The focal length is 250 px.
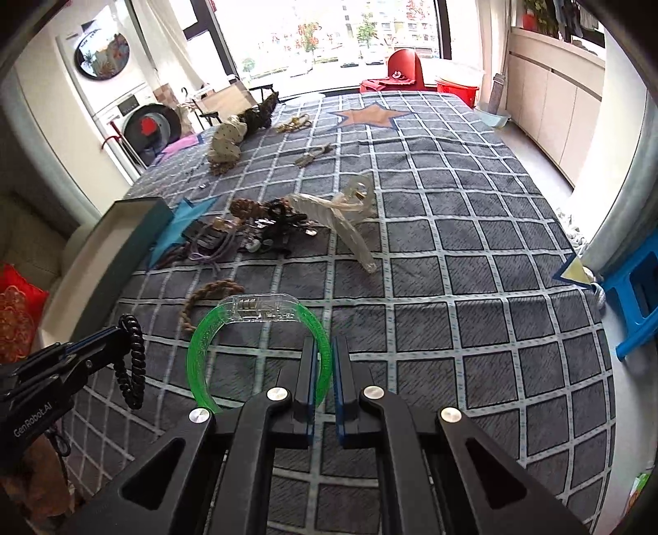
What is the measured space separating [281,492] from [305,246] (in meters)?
0.186

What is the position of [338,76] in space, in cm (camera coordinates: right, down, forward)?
(13.8, -172.1, 161.0)

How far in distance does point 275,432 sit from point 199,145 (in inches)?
23.36

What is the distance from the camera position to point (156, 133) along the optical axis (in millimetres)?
1311

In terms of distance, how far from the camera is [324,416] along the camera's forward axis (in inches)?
5.32

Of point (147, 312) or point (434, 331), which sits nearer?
point (434, 331)

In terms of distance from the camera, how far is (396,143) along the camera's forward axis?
0.280 metres

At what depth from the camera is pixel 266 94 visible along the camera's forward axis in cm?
144.7

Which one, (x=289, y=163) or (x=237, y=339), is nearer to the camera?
(x=237, y=339)

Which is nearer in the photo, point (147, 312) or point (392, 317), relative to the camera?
point (392, 317)

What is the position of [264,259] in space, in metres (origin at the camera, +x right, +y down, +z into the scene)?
(-0.049, -0.019, 0.214)

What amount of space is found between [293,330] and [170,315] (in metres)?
0.124

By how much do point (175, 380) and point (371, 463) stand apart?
155 mm

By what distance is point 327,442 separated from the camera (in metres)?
0.126

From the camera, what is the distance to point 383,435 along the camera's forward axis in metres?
0.060

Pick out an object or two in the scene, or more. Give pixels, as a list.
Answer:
- green bangle (198, 358)

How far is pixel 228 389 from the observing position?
0.510 ft

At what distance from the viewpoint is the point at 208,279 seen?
8.52 inches
